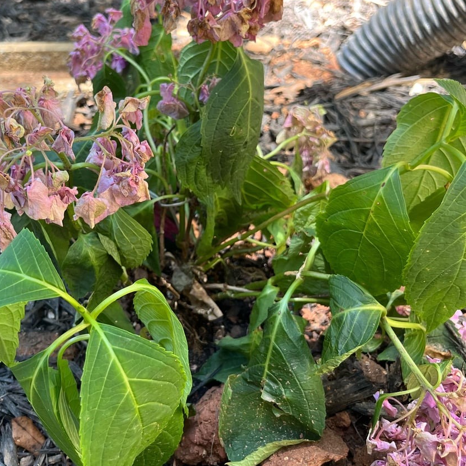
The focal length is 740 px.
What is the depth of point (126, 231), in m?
0.54
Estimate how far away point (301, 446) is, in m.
0.57
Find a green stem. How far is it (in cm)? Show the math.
Pixel: (267, 223)
Edge pixels: (204, 256), (323, 192)
Apparent size = sqrt((323 - 204)^2 + (256 - 192)^2) = 135 px
Actual size ≈ 11.8 cm
Depth = focal length * actual size / apparent size = 740 * 11.8 / 135 = 64.7 cm
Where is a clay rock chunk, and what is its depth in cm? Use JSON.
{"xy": [302, 460], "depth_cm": 56.1}
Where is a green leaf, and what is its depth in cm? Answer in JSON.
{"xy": [124, 399], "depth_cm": 45.7}
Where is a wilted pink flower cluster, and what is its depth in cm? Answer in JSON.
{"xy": [30, 162], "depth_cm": 50.3}
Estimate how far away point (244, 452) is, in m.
0.55
